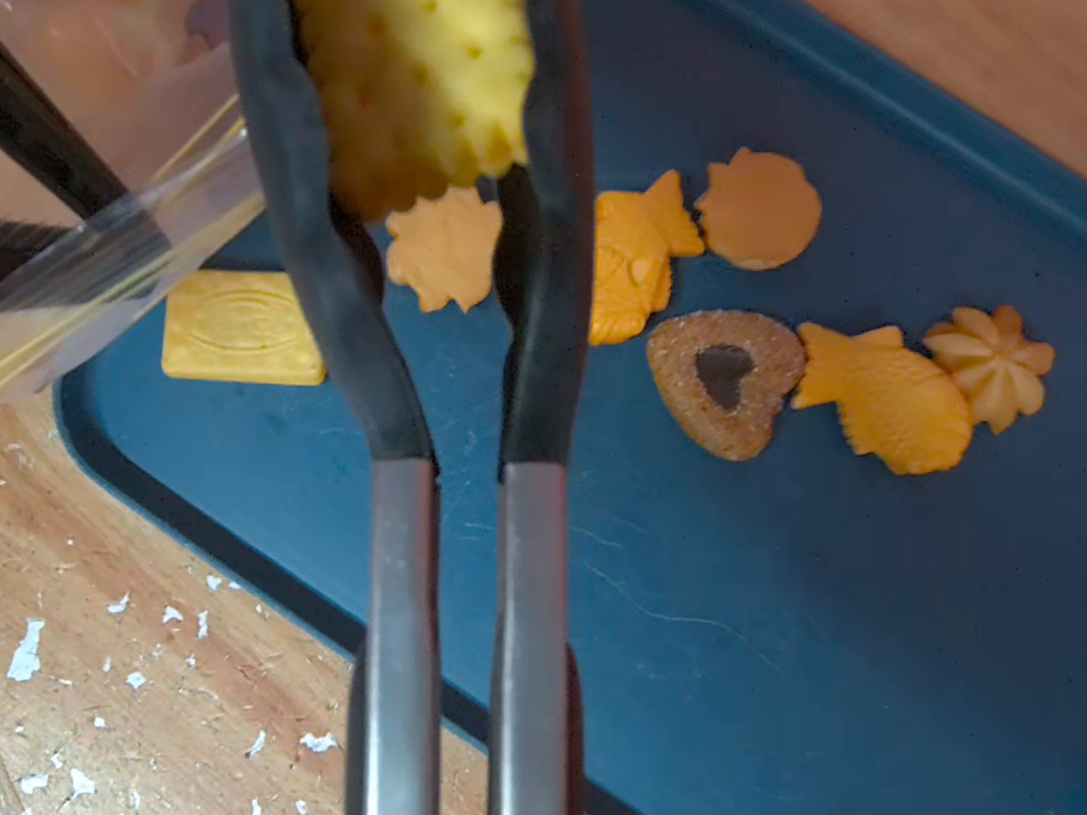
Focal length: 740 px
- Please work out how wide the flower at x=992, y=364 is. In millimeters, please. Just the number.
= 29
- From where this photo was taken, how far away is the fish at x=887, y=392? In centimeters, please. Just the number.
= 24.9
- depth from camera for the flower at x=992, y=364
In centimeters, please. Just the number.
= 25.5
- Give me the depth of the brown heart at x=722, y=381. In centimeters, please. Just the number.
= 25.3
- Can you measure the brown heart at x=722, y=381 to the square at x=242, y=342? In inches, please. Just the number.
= 6.4
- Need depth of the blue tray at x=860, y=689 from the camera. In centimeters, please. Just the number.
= 25.4
